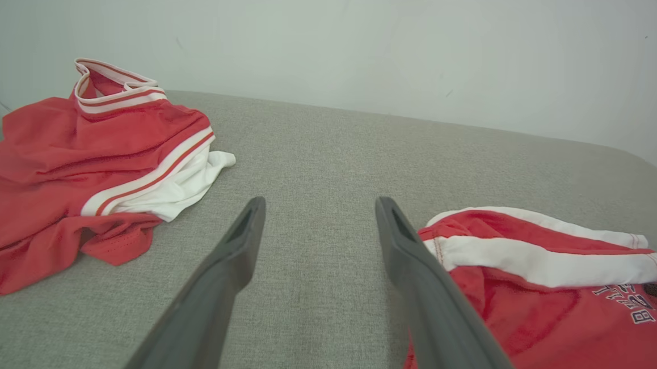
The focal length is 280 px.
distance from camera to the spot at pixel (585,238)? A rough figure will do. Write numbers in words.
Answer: two hundred eighty-four millimetres
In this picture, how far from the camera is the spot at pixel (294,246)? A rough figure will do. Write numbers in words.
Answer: two hundred thirty-two millimetres
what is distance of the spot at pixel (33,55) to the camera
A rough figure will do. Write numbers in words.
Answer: five hundred thirteen millimetres
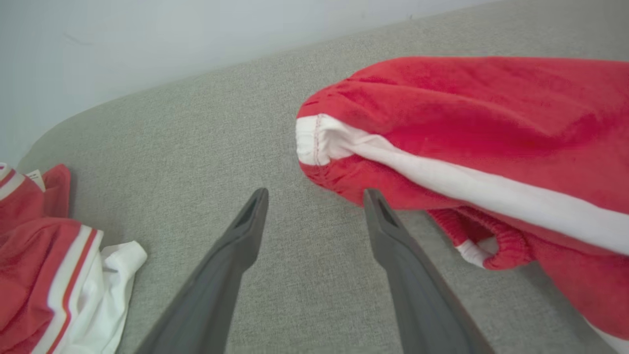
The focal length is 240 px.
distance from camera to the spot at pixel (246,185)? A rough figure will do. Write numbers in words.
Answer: one hundred ninety millimetres
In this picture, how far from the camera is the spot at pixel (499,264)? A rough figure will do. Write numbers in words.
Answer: one hundred sixteen millimetres
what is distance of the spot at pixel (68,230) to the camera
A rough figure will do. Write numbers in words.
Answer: one hundred fifty millimetres
